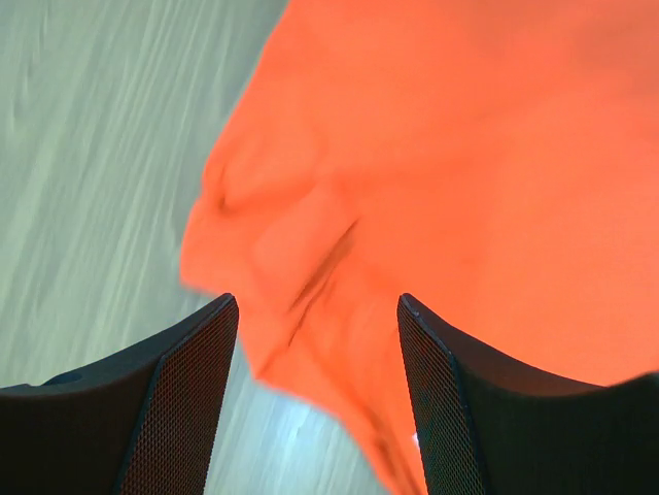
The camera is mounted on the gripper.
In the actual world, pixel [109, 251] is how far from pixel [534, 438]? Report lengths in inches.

Around 13.0 in.

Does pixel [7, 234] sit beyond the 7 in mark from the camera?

yes

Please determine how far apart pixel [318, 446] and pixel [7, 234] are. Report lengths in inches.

Around 11.6 in, point to point.

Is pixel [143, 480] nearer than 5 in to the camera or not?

yes

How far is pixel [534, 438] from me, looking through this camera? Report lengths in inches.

It's roughly 2.1 in from the lens.

